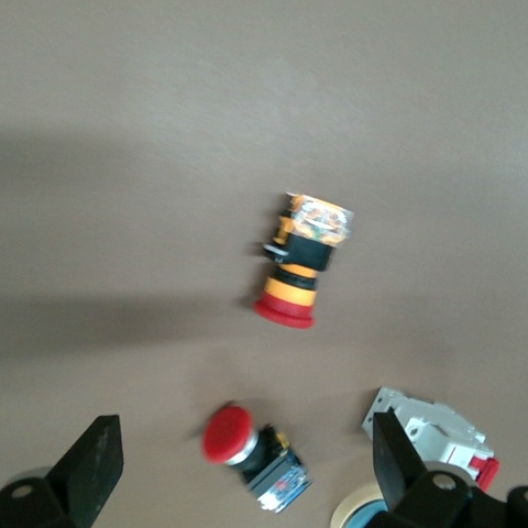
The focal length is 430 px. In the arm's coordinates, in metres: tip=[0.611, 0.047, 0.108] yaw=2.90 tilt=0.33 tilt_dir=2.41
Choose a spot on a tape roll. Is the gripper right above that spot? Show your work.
Tape roll: at (369, 494)
Spot straight below the gripper: (205, 316)
Gap right in the picture: about 0.124 m
Gap up in the picture: about -0.171 m
Picture right, in the arm's axes = (cos(yaw), sin(yaw)) = (cos(2.90), sin(2.90)) = (-0.971, 0.239)
Picture up, in the arm's axes = (-sin(yaw), cos(yaw)) = (-0.239, -0.971)
Move = gap right * picture right + gap up * picture up = 0.124 * (-0.971, 0.239) + (-0.171) * (-0.239, -0.971) = (-0.080, 0.196) m
Goal = tip + move = (0.611, 0.047) + (-0.080, 0.196) = (0.531, 0.243) m
Length of the move = sqrt((-0.080)^2 + 0.196^2) = 0.212 m
Lined up (within 0.02 m)? 0.212 >= 0.02, so no
